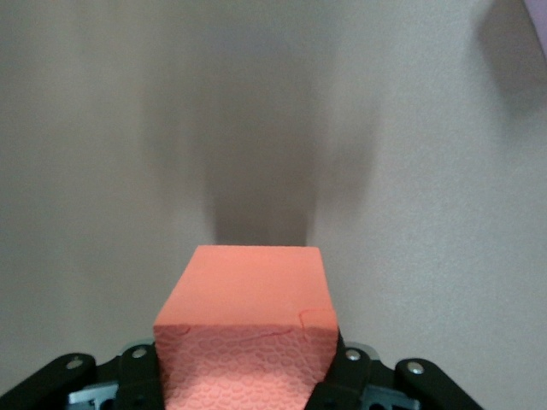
What's the camera depth reading for the orange block at (245, 326), in m? Use a full sentence. -> The orange block at (245, 326) sits 0.107 metres from the camera.
For the gripper to line up with the orange block at (245, 326), what vertical move in the end effector's frame is needed, in m? Use a full sentence. -> In the end effector frame, the vertical misalignment between the approach axis and the orange block at (245, 326) is 0.029 metres up.
